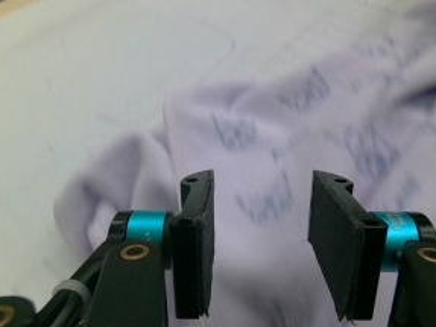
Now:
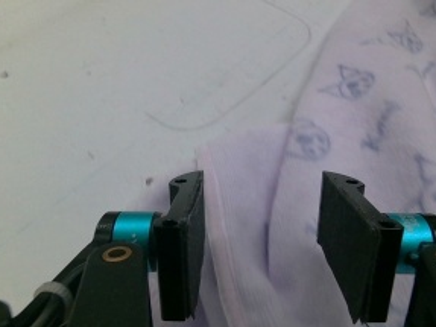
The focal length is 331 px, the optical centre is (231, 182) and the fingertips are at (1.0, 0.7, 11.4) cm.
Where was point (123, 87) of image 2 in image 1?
[78, 95]
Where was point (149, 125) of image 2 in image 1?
[100, 123]
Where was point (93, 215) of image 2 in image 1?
[53, 192]
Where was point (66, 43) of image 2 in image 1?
[30, 64]
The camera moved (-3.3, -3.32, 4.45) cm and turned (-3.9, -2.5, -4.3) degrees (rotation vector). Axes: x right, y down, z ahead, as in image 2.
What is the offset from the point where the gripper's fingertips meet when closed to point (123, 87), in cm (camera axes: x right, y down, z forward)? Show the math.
In image 1: (78, 95)
Lens distortion: small
With the camera's turn undone = (78, 95) rotated by (3.9, 2.5, 4.3) degrees = (100, 62)
Disparity in y = 62 - 87 = -25 px
Pixels from centre = 62 - 182 = -120 px
Depth = (focal length · move down - pixels from centre · move ahead) / disparity = (331 · (-3.32) - (-120) · 4.45) / (-25) = (-1098.92 - (-534)) / (-25) = -564.92 / (-25) = 22.6 cm
Right of the camera = (x - centre x) · depth / focal length = (123 - 231) · 22.6 / 331 = -7.4 cm
Down from the camera = (y - centre y) · depth / focal length = (87 - 182) · 22.6 / 331 = -6.5 cm
From the fingertips = (right, down, depth) - fingertips = (-7.4, -6.5, 22.6) - (1.0, 0.7, 11.4) = (-8.4, -7.2, 11.2) cm
If I closed now, would that point be between the fingertips? no
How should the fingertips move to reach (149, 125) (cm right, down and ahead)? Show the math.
In image 1: (100, 123)
Lens distortion: small
With the camera's turn undone = (100, 123) rotated by (3.9, 2.5, 4.3) degrees = (120, 91)
Disparity in y = 91 - 125 = -34 px
Pixels from centre = 91 - 182 = -91 px
Depth = (focal length · move down - pixels from centre · move ahead) / disparity = (331 · (-3.32) - (-91) · 4.45) / (-34) = (-1098.92 - (-404.95)) / (-34) = -693.97 / (-34) = 20.4 cm
Right of the camera = (x - centre x) · depth / focal length = (149 - 231) · 20.4 / 331 = -5.1 cm
Down from the camera = (y - centre y) · depth / focal length = (125 - 182) · 20.4 / 331 = -3.5 cm
From the fingertips = (right, down, depth) - fingertips = (-5.1, -3.5, 20.4) - (1.0, 0.7, 11.4) = (-6.1, -4.2, 9.0) cm
If I closed now, would that point be between the fingertips? no
